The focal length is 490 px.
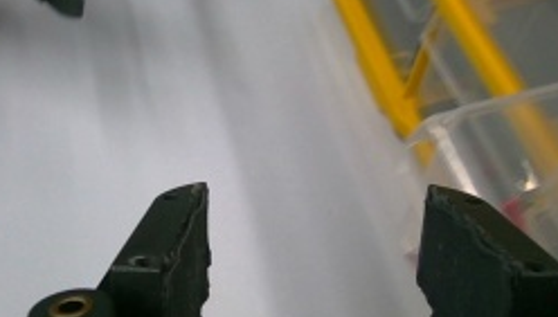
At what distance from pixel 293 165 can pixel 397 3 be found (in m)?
0.131

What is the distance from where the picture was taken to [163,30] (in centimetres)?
41.6

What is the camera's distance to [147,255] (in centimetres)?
7.0

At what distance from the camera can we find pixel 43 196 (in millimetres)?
330

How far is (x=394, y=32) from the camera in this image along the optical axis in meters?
0.352

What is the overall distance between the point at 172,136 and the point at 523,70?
0.764 feet

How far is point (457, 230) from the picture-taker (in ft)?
0.276

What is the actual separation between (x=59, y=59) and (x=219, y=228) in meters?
0.200

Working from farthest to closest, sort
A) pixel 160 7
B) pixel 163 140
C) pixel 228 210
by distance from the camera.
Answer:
pixel 160 7 → pixel 163 140 → pixel 228 210

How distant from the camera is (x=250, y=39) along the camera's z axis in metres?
0.413

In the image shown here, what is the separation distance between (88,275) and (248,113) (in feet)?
0.530

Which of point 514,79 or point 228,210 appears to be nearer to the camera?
point 514,79

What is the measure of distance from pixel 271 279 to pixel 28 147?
201 millimetres

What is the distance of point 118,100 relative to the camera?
1.235ft

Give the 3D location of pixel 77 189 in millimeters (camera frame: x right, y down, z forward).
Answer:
(-139, 22, 334)

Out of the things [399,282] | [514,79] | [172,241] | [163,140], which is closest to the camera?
[172,241]

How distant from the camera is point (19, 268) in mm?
303

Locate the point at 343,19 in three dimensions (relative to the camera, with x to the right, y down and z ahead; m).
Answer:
(0.052, -0.113, 0.406)

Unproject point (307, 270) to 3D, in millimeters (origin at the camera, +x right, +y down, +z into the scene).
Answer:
(18, 72, 310)

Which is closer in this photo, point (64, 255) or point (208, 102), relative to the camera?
point (64, 255)

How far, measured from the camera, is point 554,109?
5.62 inches

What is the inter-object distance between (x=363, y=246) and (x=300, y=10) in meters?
0.221

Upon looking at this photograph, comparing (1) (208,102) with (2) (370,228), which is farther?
(1) (208,102)
